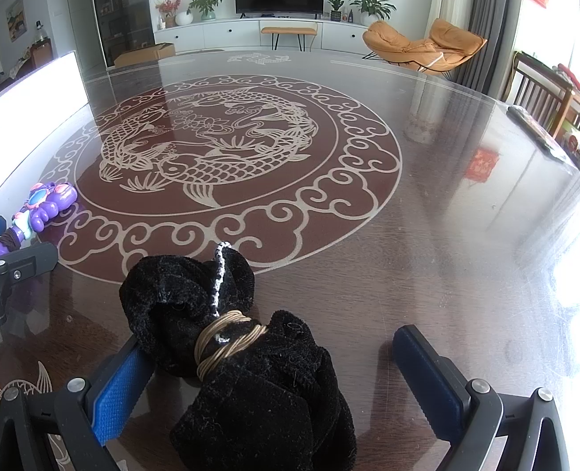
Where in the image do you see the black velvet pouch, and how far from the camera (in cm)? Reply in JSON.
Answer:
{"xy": [245, 382], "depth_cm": 7.0}

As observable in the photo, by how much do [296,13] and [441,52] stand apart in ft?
5.398

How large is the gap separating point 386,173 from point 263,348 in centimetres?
16.4

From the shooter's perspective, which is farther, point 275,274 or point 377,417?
point 275,274

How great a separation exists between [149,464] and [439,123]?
1.284 ft

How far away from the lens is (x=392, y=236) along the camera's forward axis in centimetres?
15.7

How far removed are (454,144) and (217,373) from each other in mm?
300

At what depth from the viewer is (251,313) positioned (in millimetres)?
123

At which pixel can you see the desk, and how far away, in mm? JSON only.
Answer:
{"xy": [448, 218], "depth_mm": 171}

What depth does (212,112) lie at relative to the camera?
25.7 cm

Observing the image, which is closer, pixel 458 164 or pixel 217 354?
pixel 217 354

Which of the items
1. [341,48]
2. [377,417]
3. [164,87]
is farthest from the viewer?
[341,48]

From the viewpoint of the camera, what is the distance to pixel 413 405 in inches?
3.75

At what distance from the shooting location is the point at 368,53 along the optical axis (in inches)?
85.54

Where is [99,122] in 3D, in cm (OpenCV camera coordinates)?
(-23.9, -14.9, 26.5)

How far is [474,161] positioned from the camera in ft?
0.754

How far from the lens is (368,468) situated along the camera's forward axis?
0.255ft

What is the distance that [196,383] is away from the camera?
0.099m

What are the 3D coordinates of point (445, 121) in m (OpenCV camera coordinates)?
(0.197, -0.145, 0.284)
